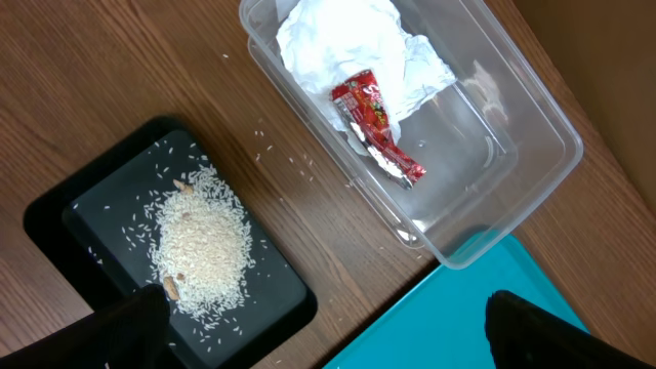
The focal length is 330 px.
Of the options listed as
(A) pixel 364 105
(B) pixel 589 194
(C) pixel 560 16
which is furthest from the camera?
(B) pixel 589 194

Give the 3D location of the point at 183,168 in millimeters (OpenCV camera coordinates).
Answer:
(-165, -20, 374)

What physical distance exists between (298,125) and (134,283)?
0.849 ft

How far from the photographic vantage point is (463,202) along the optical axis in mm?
419

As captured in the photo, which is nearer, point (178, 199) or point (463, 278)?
point (178, 199)

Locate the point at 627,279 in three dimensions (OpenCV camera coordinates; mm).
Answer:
(418, 131, 463)

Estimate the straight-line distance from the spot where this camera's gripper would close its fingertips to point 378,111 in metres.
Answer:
0.303

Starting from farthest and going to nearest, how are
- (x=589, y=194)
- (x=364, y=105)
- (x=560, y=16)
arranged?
(x=589, y=194) → (x=560, y=16) → (x=364, y=105)

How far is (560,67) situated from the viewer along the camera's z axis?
1.428ft

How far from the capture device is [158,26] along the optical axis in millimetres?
367

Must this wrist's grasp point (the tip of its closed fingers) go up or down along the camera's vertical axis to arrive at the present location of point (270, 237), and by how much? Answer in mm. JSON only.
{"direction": "down", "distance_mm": 26}

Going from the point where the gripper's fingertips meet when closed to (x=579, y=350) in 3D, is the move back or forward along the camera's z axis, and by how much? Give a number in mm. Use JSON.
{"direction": "back", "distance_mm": 33}

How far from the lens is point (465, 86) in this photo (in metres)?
0.404

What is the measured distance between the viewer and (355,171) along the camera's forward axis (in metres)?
0.398

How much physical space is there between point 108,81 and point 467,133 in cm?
42.2

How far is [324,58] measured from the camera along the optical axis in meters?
0.370

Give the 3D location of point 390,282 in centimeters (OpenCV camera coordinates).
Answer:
(7.5, 12.0, 41.5)

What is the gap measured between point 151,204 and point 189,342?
16.6cm

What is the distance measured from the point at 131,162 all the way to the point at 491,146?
1.401 ft

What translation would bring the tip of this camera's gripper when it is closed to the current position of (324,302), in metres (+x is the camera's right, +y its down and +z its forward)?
(-0.006, 0.108, 0.310)

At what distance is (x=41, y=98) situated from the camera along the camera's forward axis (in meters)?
0.355

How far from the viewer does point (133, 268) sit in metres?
0.372

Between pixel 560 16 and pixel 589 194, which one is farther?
pixel 589 194

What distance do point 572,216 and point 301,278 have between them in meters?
0.373

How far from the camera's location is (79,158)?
362 millimetres

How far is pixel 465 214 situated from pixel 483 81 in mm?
161

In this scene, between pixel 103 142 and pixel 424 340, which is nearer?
pixel 103 142
